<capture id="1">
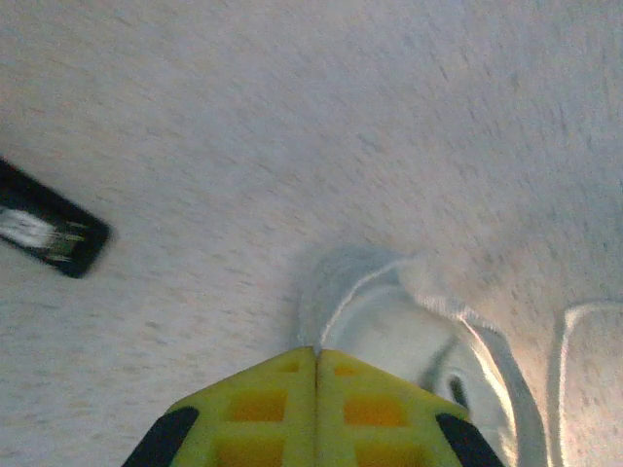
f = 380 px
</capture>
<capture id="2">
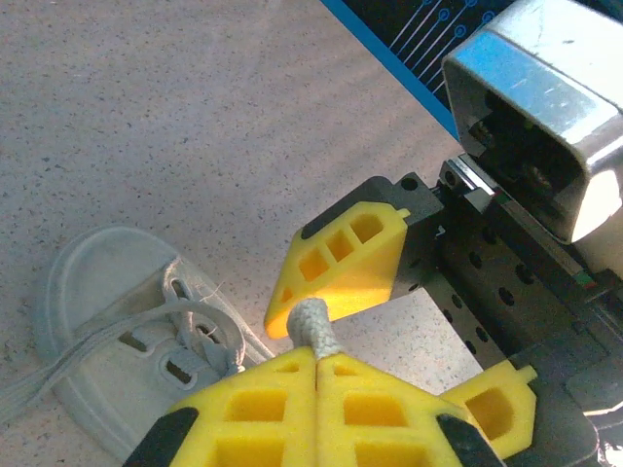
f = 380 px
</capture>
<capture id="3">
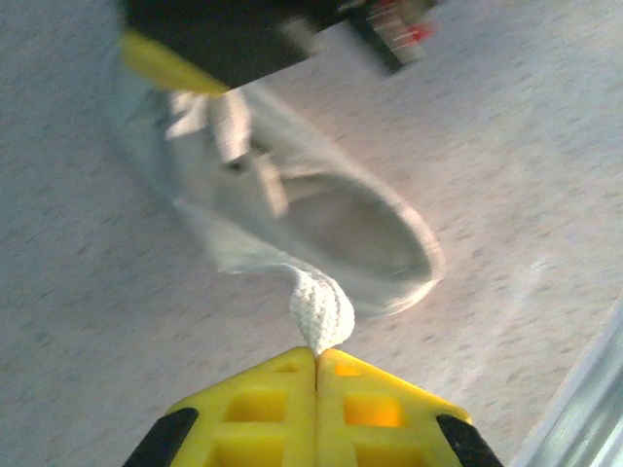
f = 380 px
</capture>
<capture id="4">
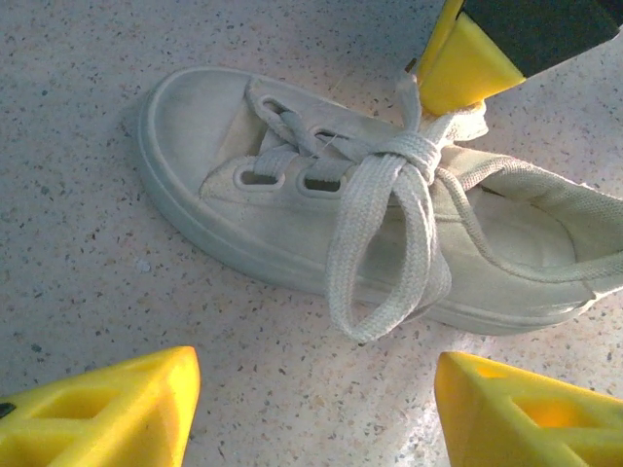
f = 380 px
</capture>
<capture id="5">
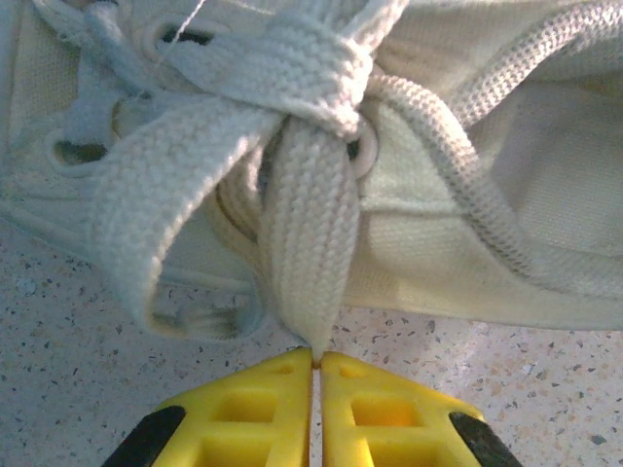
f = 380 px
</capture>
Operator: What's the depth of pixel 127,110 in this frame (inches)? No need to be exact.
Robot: 3 inches from the camera.
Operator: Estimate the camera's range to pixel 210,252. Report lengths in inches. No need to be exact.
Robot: Pixel 210,252 sits about 4 inches away.
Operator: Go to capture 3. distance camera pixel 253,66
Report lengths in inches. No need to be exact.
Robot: Maybe 5 inches.
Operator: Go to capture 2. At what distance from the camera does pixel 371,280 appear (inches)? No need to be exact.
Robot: Its depth is about 6 inches.
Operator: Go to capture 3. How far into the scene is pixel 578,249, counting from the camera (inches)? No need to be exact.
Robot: The depth is 10 inches.
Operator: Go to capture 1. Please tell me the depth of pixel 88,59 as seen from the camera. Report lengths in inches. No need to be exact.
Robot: Maybe 10 inches.
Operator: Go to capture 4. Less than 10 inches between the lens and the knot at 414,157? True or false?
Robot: True.
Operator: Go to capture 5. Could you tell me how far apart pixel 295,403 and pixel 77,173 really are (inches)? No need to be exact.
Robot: Just about 3 inches.
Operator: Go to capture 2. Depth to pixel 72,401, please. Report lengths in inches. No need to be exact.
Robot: 7 inches from the camera.
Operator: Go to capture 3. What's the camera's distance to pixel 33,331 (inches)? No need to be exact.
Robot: Depth: 10 inches.
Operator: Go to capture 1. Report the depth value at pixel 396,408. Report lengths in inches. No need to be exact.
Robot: The camera is 3 inches from pixel 396,408.
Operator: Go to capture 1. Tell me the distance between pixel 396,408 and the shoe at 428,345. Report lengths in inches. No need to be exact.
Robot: approx 4 inches
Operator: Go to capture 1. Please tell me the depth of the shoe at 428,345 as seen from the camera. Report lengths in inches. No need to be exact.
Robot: 7 inches or so.
